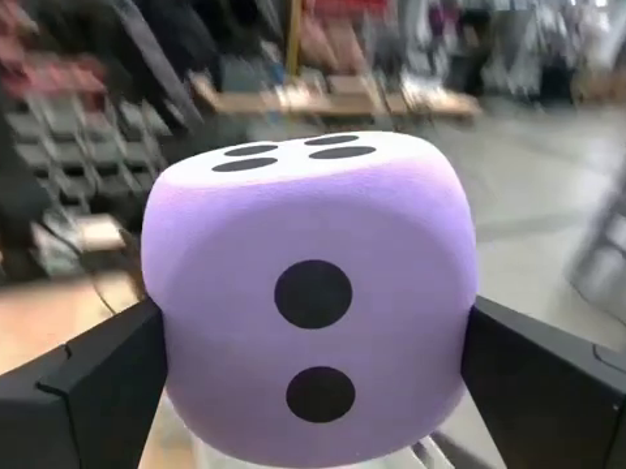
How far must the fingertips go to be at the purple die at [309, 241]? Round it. 3cm
